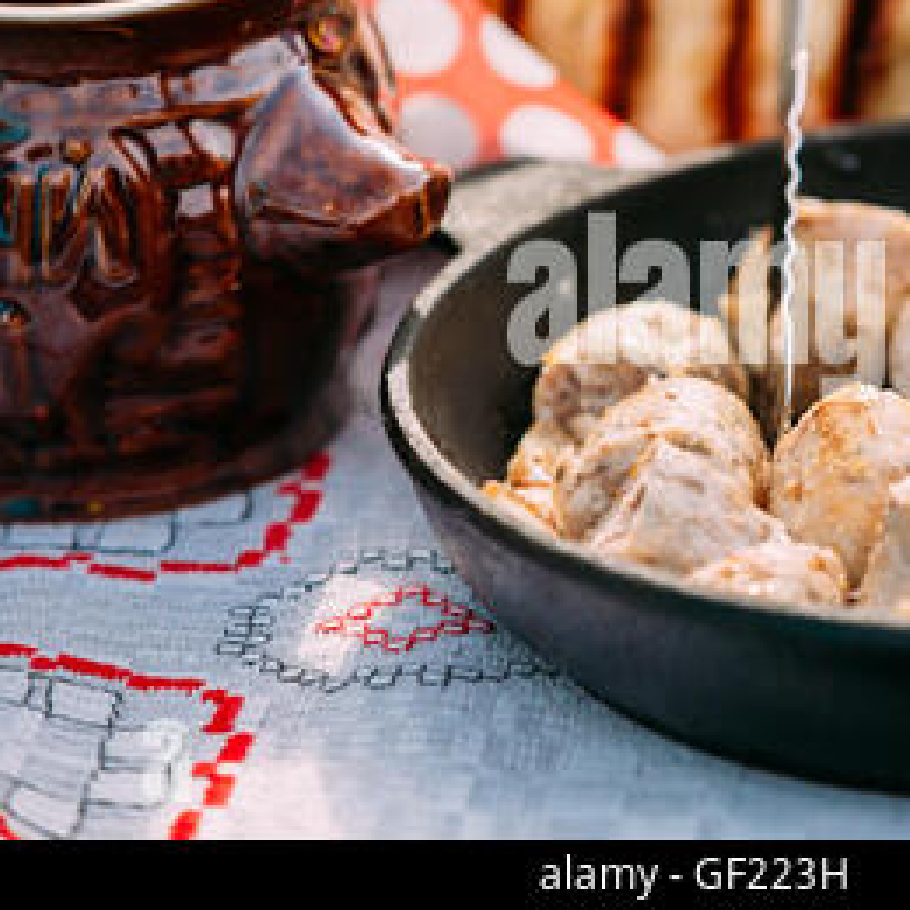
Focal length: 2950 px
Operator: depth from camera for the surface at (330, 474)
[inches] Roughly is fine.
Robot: Maybe 28 inches.
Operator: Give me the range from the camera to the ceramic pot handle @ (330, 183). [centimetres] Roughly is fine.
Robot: I'd estimate 66 centimetres.
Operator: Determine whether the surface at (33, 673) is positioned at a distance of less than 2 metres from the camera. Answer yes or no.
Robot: yes
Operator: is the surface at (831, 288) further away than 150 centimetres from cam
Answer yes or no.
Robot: no
